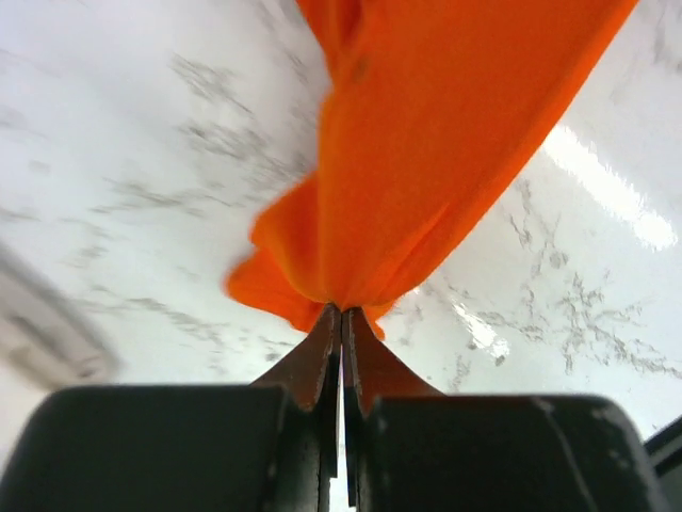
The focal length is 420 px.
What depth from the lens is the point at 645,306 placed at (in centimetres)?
31.4

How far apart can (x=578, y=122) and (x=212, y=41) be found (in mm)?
265

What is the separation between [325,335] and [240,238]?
24.5cm

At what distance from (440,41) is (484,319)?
20.5 centimetres

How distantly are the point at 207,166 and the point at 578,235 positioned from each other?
28.6cm

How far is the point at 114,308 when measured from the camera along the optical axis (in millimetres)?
372

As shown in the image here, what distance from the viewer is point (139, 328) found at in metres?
0.374

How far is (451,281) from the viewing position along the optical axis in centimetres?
32.7

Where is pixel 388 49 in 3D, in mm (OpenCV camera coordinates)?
(26, -132, 264)

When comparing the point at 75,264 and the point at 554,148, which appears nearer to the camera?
the point at 554,148

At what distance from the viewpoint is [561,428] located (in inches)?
1.24

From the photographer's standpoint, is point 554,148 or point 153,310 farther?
point 153,310

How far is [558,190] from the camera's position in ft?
0.980

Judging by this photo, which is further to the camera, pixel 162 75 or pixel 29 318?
pixel 29 318

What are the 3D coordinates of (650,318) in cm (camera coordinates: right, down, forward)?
(23.2, 4.7, 31.6)

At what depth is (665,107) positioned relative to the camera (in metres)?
0.276

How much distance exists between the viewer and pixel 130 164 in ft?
1.095

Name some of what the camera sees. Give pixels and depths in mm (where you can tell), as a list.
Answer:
- orange t-shirt (448, 139)
- marble table (128, 128): 326 mm
